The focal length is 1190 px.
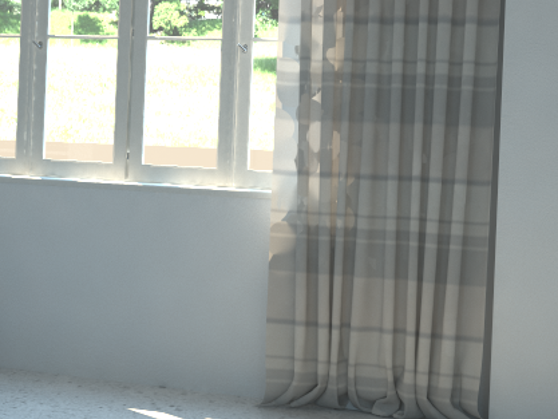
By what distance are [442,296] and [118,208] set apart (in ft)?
5.19

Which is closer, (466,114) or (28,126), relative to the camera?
(466,114)

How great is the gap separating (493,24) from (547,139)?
0.54 metres

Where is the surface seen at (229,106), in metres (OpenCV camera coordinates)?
(-0.23, -0.47, 5.44)

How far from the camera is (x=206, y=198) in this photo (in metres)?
5.39

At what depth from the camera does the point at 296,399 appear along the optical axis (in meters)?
5.18

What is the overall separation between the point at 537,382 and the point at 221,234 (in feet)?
5.02

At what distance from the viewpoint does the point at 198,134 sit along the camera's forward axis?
5.50 meters

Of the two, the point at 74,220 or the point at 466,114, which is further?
the point at 74,220

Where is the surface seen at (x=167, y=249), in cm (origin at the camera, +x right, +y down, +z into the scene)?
(-51, 18, 547)

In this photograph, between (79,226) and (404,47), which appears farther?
(79,226)

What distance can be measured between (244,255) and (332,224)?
463 mm

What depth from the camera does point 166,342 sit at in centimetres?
549

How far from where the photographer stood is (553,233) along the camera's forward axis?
476cm

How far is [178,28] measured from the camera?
551 cm

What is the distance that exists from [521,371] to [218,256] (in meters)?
1.44

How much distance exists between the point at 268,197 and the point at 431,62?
95 centimetres

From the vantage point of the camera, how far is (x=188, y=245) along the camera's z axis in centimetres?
543

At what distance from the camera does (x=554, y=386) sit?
15.7 ft

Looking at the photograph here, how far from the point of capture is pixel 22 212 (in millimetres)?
5717

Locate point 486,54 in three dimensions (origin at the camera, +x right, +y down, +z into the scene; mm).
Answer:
(861, -644, 4883)
